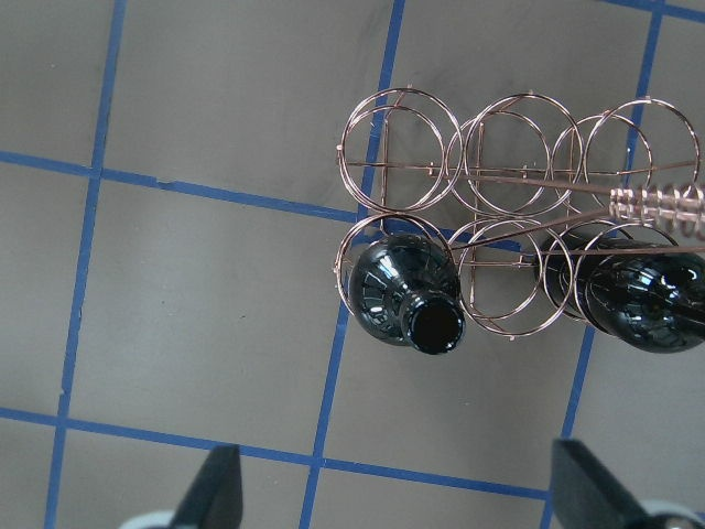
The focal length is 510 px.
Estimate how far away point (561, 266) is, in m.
0.410
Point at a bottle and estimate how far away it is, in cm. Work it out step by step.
Pixel: (404, 281)
Edge pixels: (351, 302), (459, 289)
Span in the image = sqrt((459 - 351)^2 + (302 - 289)^2) = 109 px
Actual span: about 6.7 cm
Distance = focal length * actual span / span in the image = 510 * 6.7 / 109 = 31.3 cm
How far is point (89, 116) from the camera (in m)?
0.452
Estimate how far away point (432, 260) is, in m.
0.314
